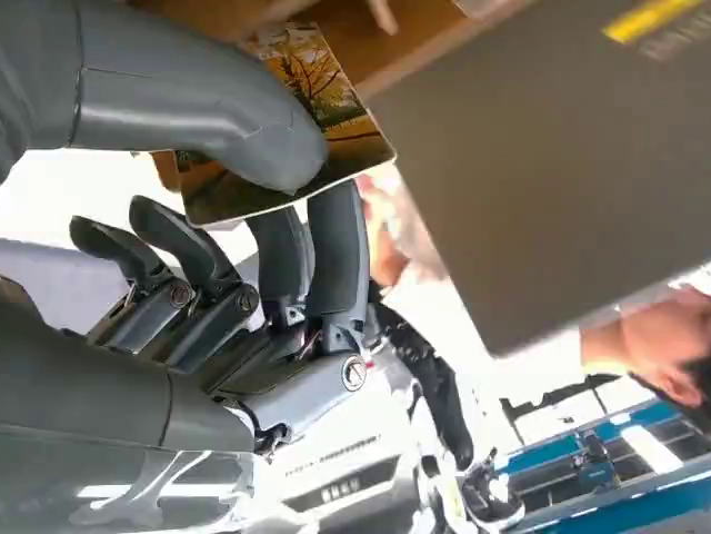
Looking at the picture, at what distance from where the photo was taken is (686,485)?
392.4 centimetres

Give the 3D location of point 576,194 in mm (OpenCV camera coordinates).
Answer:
(120, -40, 270)

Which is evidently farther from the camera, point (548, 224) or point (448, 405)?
point (448, 405)

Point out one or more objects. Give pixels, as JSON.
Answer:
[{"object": "picture card", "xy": [352, 138]}]

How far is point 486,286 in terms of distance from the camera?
0.881 ft

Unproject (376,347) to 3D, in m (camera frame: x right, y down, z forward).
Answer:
(0.081, 0.334, 1.999)

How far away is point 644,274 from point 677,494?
4.71 metres

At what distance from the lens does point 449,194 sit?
0.30m

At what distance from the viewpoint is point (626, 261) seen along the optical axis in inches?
9.69

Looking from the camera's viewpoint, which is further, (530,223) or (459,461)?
(459,461)

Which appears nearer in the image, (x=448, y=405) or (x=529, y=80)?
(x=529, y=80)

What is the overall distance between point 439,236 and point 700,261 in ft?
0.41

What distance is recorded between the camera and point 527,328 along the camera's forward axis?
25.1cm

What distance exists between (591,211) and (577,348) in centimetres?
67.5

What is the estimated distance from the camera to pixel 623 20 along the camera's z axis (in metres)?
0.30

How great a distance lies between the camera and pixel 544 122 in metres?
0.29

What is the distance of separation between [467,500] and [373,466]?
6.67 meters

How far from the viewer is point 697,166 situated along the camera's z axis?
0.25m
